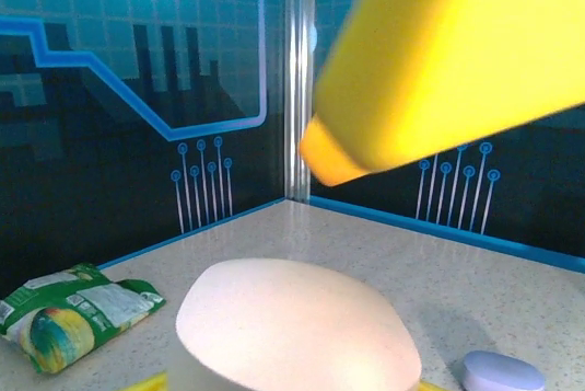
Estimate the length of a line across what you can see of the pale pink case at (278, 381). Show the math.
Real size ≈ 3.6 cm
Opposite edges: (167, 381), (419, 381)
Apparent size = 419 - 167 = 252 px
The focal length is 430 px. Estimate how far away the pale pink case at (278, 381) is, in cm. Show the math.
Distance = focal length · real size / apparent size = 430 · 3.6 / 252 = 6.1 cm
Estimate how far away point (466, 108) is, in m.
0.050
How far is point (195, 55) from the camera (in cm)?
63.5
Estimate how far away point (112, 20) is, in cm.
53.0
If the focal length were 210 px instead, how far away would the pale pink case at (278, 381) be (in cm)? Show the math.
Distance = focal length · real size / apparent size = 210 · 3.6 / 252 = 3.0 cm
